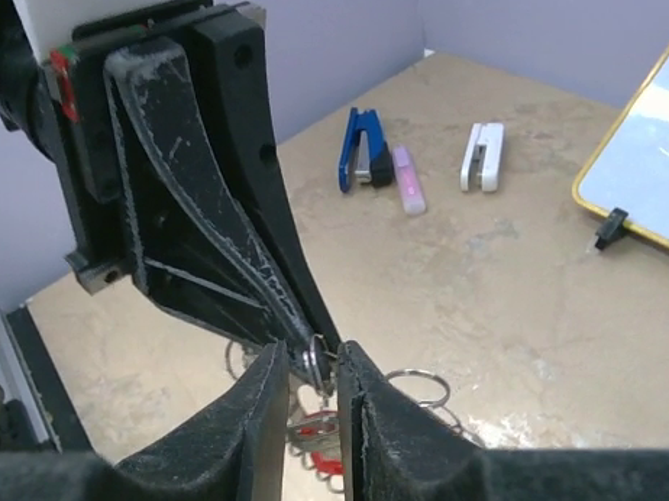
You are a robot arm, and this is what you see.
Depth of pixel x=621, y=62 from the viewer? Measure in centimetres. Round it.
Close to 69 centimetres.
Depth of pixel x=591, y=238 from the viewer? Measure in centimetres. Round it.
Close to 57 centimetres.
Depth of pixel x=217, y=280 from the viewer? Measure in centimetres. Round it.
Close to 20 centimetres.
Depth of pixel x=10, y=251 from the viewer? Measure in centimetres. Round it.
Close to 68 centimetres.
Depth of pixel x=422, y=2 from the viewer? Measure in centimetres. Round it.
Close to 90 centimetres.
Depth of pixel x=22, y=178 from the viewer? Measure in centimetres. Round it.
Close to 65 centimetres.
